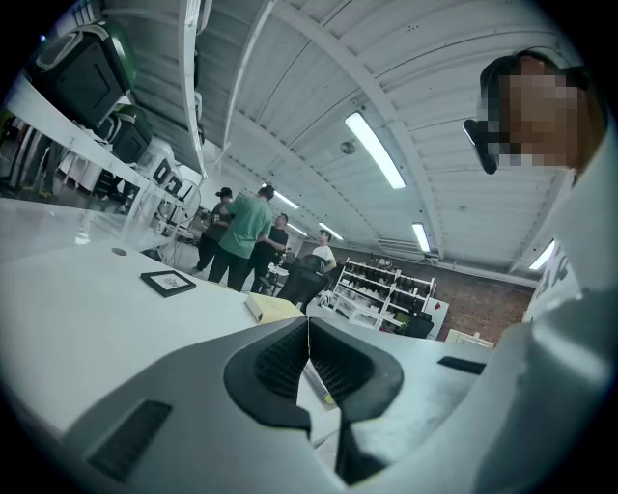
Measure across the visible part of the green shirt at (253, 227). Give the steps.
Actual span ≈ 43.1 cm
Edge pixels: (230, 224), (268, 230)
Span in the image = √((268 − 230)² + (230 − 224)²) = 38 px
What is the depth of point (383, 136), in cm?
151.0
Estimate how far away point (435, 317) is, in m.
2.514
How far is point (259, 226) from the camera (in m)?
1.556
